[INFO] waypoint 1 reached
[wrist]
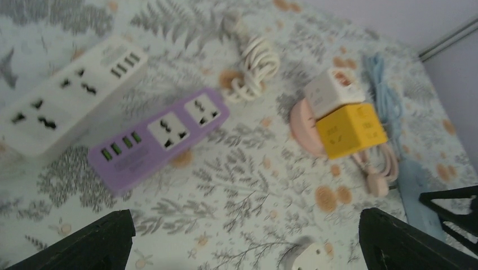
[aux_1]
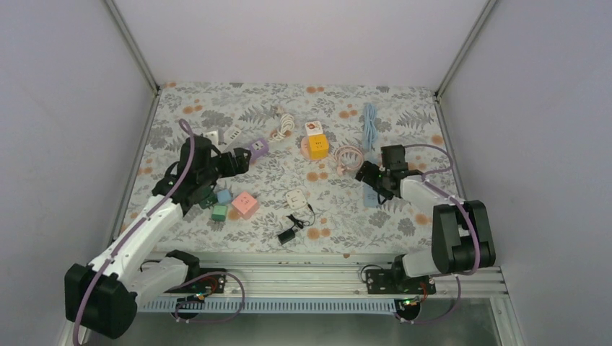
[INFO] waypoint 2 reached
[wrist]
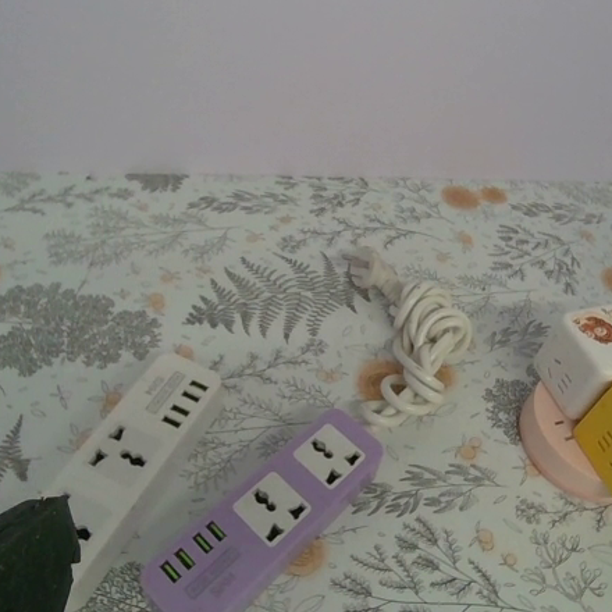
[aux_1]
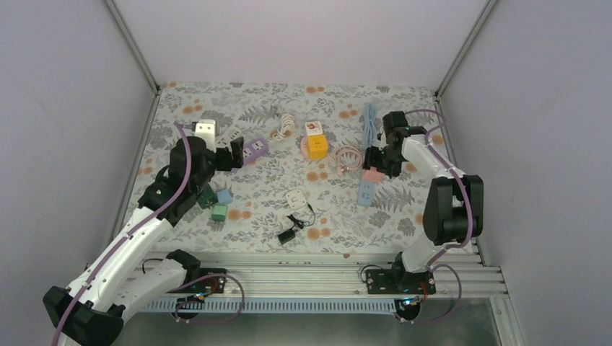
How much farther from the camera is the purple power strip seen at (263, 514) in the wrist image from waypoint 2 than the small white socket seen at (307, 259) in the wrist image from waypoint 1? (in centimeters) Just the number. 5.8
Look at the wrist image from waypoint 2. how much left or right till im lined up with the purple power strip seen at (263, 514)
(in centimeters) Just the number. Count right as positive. -4.9
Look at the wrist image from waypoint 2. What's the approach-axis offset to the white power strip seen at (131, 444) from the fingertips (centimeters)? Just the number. 22.1
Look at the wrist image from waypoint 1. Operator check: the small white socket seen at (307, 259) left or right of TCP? right
